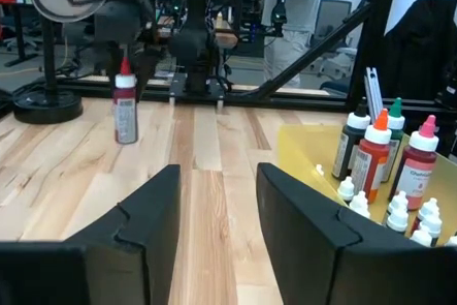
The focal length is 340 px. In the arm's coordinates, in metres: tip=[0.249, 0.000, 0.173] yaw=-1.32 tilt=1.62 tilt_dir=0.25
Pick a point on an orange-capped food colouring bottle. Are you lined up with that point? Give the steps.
Orange-capped food colouring bottle: pixel (370, 160)
Spot straight below the gripper: below the image
Offset right in the image ≈ 0.217 m
Offset up in the image ≈ 0.279 m
Image right, in the arm's axes = (cos(yaw), sin(yaw)) = (cos(-1.32), sin(-1.32)) = (0.248, -0.969)
Image up, in the arm's axes = (-sin(yaw), cos(yaw)) = (0.969, 0.248)
Move = offset right × image right + offset up × image up = 0.217 × (0.248, -0.969) + 0.279 × (0.969, 0.248) = (0.324, -0.141) m
Goal = tip + move = (0.249, 0.000) + (0.324, -0.141) = (0.573, -0.141) m
Length of the move = √(0.324² + (-0.141)²) = 0.353 m
Lined up (within 0.02 m)? 0.353 ≥ 0.02, so no
